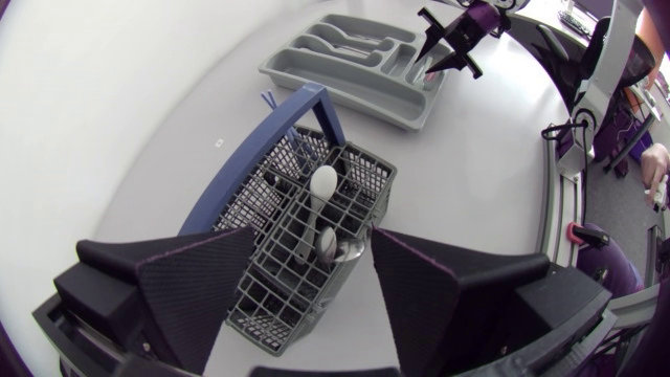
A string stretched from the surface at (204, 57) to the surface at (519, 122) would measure 844 mm.
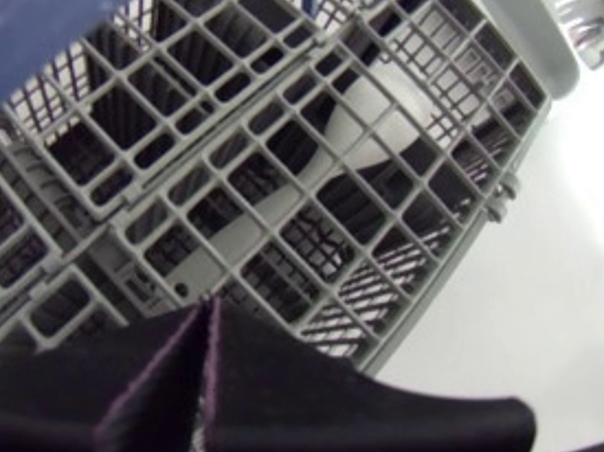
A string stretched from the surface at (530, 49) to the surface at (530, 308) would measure 199 mm.
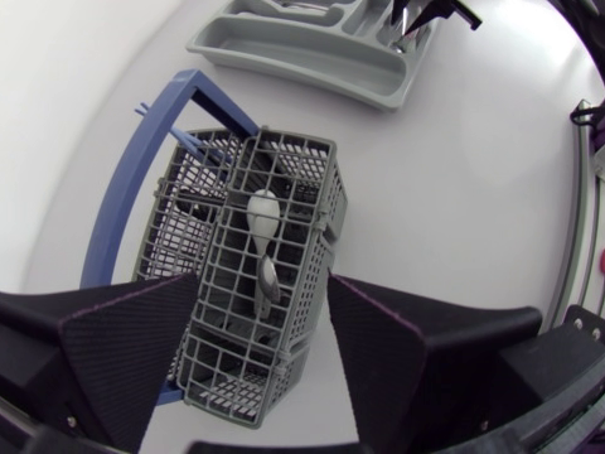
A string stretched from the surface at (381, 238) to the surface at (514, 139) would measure 223 mm.
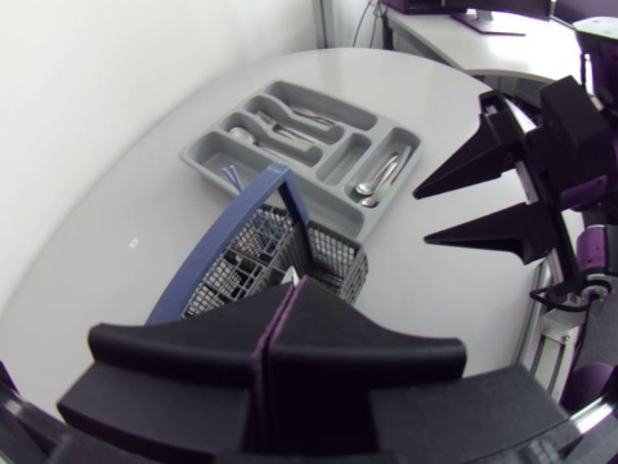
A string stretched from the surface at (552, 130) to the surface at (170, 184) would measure 588 mm.
